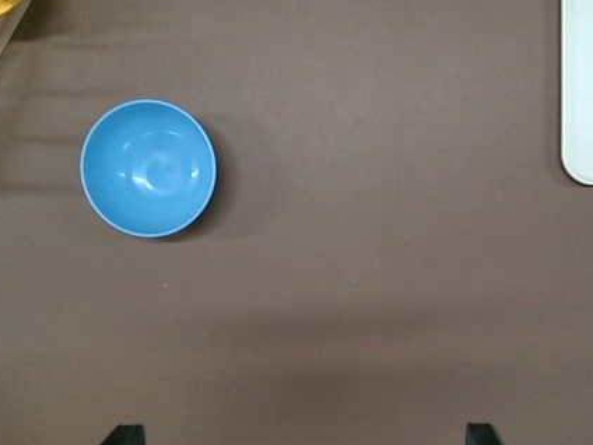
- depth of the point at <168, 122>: 56.2 cm
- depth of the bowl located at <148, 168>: 58.4 cm
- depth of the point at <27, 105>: 60.5 cm
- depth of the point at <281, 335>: 58.9 cm
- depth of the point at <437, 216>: 56.6 cm
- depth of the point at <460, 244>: 56.5 cm
